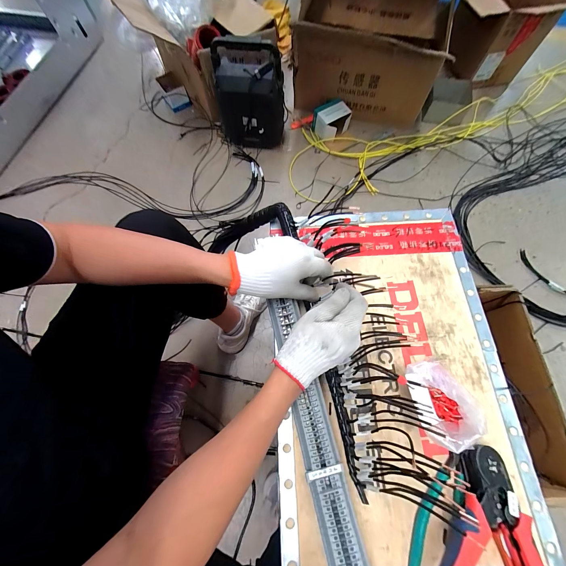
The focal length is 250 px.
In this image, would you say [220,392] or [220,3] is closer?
[220,392]

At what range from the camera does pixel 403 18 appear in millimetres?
964

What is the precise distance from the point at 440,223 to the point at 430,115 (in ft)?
3.118

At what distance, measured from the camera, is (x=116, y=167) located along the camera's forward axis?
1059mm

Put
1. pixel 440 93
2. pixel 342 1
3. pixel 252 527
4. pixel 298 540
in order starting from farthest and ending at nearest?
pixel 440 93 → pixel 342 1 → pixel 252 527 → pixel 298 540

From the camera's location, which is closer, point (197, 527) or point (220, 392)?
point (197, 527)

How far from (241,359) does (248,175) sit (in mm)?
684

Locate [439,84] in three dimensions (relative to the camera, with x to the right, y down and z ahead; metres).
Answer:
(0.705, -0.896, 1.125)

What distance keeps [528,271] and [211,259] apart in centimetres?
108.5

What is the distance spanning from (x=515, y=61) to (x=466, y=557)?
5.790 ft

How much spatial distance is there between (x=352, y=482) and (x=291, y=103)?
1.343 m

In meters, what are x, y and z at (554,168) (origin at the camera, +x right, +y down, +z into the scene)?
(1.112, -0.468, 1.018)

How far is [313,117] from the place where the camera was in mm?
1015

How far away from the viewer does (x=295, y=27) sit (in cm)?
76.9

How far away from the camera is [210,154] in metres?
1.021

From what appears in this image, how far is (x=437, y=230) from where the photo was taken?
1.459 ft

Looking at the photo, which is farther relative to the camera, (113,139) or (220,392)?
(113,139)

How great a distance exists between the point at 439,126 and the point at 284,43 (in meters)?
0.803

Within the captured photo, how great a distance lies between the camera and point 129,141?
106.4cm

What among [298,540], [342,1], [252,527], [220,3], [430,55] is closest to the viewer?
[298,540]

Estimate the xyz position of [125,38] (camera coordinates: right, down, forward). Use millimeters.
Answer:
(-707, -1097, 1119)

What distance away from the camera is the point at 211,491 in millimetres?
231

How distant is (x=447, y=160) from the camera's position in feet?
3.302
